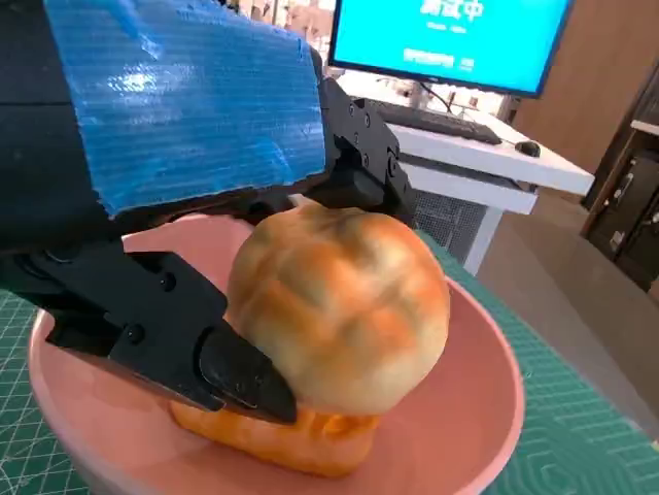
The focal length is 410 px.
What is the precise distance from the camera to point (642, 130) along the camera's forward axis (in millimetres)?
2624

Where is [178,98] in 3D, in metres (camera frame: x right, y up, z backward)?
(-0.024, 0.024, -0.064)

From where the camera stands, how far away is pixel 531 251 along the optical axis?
2.513m

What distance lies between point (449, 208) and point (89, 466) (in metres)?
1.393

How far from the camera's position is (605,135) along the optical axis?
3.155 m

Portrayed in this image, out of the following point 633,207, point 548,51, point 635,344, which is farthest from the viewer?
point 633,207

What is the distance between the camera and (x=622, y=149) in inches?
120.37

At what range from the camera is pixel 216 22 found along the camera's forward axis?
0.067 meters

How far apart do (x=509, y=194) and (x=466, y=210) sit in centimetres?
35.6

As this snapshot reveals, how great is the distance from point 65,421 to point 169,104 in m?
0.094

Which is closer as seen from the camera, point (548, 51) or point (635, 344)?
point (548, 51)

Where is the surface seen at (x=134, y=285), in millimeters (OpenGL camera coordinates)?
(-37, -7, -77)

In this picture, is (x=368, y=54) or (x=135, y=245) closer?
(x=135, y=245)

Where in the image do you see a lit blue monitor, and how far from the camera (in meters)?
(453, 35), 1.044 meters

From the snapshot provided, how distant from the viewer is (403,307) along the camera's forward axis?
130mm

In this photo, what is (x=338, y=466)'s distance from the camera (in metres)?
0.186

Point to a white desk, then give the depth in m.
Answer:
[463,144], 1.008 m

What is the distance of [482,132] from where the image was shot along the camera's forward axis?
109.4 cm

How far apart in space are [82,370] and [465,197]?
102.3 centimetres
